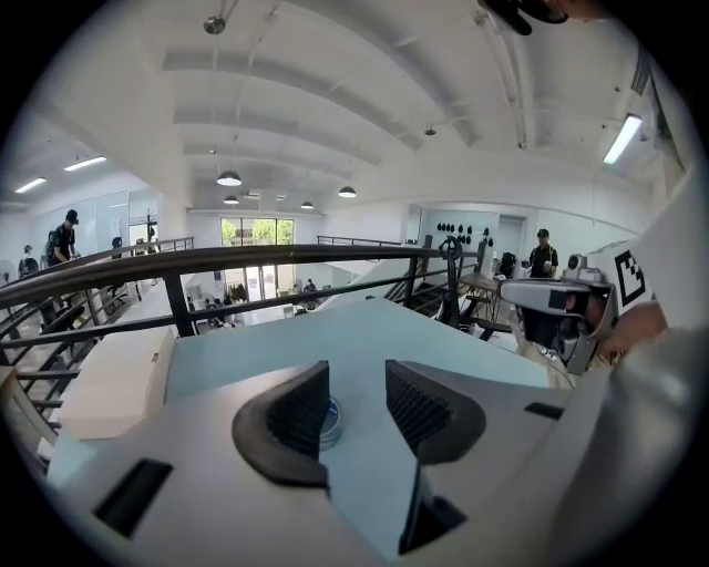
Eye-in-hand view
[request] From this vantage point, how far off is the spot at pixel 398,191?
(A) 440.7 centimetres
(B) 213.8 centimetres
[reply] A
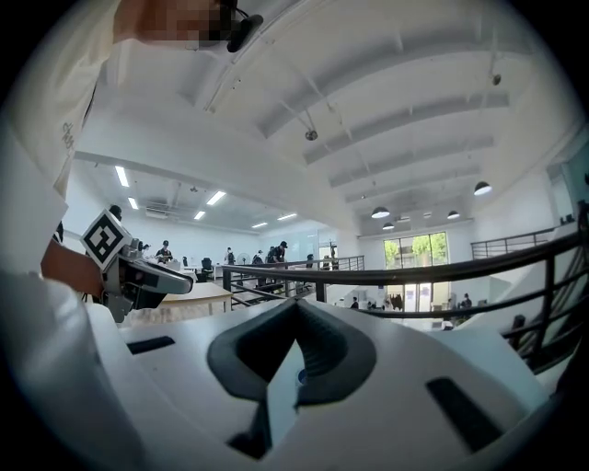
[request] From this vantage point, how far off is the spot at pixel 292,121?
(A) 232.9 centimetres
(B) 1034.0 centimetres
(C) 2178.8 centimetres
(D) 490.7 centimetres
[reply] A
